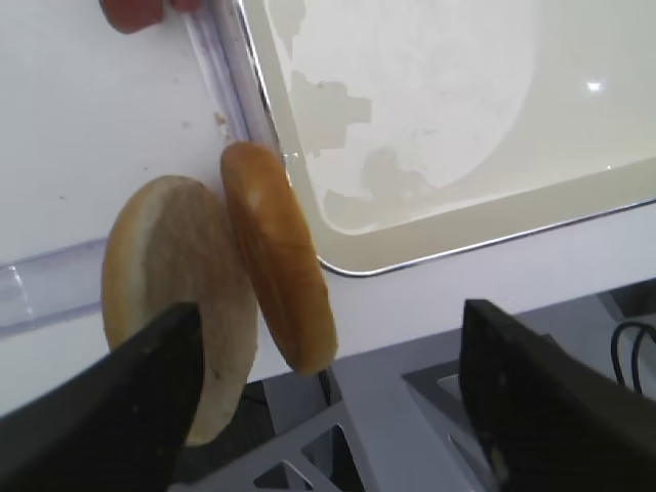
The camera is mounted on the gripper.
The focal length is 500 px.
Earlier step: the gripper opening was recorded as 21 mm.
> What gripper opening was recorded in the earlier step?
21 mm
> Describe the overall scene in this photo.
A pale, shallow tray with rounded corners sits on a white surface, next to items that look like bread or other food. Part of something red shows at the top left. Dark, blurry gripper fingers reach in from the bottom, with grey framework below the surface's edge.
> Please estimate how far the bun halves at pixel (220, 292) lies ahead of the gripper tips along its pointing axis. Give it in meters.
0.069
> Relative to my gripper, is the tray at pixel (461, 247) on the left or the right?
right
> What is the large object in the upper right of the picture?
It is a shallow, cream-coloured tray with a raised rim.
